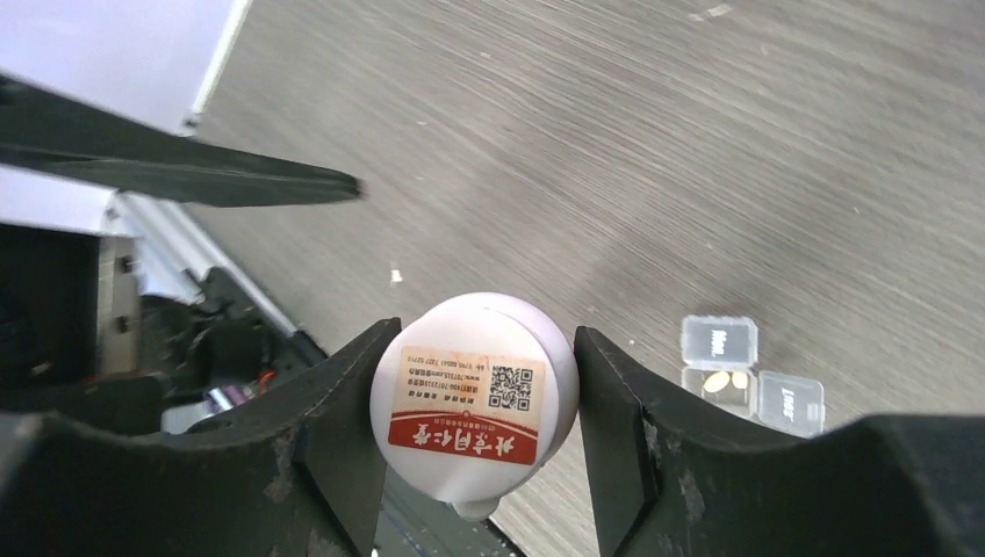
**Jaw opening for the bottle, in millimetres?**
45 mm.

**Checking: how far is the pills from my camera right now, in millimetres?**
300 mm.

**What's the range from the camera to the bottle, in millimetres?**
101 mm.

